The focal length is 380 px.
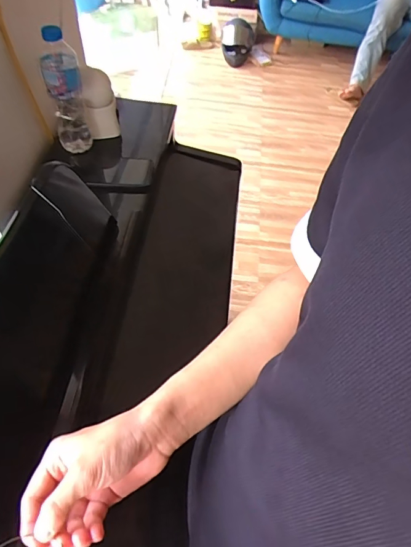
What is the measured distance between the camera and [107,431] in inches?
12.40

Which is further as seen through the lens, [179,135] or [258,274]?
[179,135]

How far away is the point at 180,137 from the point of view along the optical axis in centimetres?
219.8

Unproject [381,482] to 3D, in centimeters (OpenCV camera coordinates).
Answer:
(8.2, 9.8, 17.7)

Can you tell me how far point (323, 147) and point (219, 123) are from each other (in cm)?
68.0

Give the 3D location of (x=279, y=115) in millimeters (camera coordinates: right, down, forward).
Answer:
(484, -1030, 2483)

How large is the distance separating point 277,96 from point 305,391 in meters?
2.742

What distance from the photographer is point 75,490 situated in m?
0.286

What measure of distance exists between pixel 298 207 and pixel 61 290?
1.612 metres

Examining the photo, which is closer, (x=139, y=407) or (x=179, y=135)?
(x=139, y=407)

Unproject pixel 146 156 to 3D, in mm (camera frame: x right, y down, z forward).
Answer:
(-161, -321, 1042)

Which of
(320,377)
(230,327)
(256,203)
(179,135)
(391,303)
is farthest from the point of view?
(179,135)

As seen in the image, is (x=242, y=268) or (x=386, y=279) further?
(x=242, y=268)

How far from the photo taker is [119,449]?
0.304 m

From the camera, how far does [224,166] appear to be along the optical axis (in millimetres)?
981

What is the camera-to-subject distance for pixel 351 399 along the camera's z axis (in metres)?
0.192

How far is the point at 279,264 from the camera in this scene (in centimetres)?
179.3

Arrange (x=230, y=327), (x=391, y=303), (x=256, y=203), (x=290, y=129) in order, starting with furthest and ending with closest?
(x=290, y=129)
(x=256, y=203)
(x=230, y=327)
(x=391, y=303)

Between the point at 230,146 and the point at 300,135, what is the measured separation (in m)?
0.464

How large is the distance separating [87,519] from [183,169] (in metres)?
0.786

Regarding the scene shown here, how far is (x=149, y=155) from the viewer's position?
1.039 meters

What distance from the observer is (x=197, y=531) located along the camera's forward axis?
0.344m

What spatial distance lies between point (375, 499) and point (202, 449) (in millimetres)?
236
